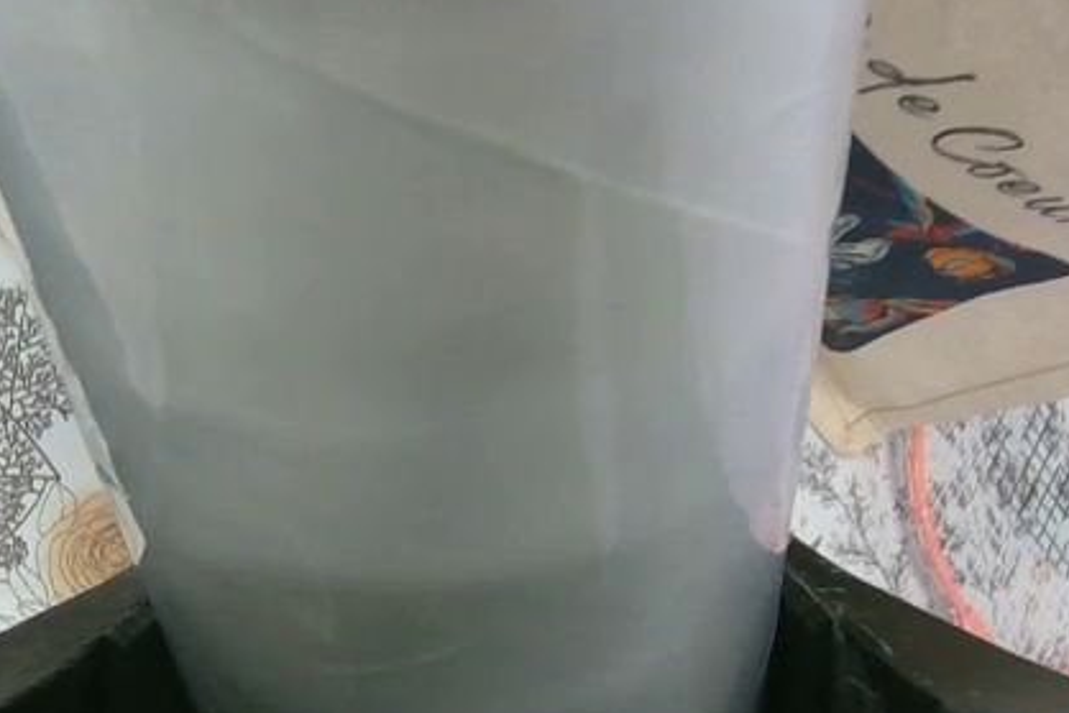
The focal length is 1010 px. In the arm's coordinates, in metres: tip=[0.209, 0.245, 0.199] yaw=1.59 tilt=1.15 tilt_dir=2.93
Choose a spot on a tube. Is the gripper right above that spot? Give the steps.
Tube: pixel (433, 279)
Spot straight below the gripper: (481, 522)
Gap right in the image ≈ -0.043 m
Gap up in the image ≈ 0.006 m
Image right, in the arm's axes = (cos(yaw), sin(yaw)) = (cos(1.59), sin(1.59)) = (-0.019, 1.000)
Image up, in the arm's axes = (-sin(yaw), cos(yaw)) = (-1.000, -0.019)
Move = gap right × image right + gap up × image up = -0.043 × (-0.019, 1.000) + 0.006 × (-1.000, -0.019) = (-0.005, -0.043) m
New position = tip + move = (0.209, 0.245) + (-0.005, -0.043) = (0.204, 0.202) m
Distance to move = √((-0.005)² + (-0.043)²) = 0.043 m
Lined up (within 0.02 m)? 0.043 ≥ 0.02, so no
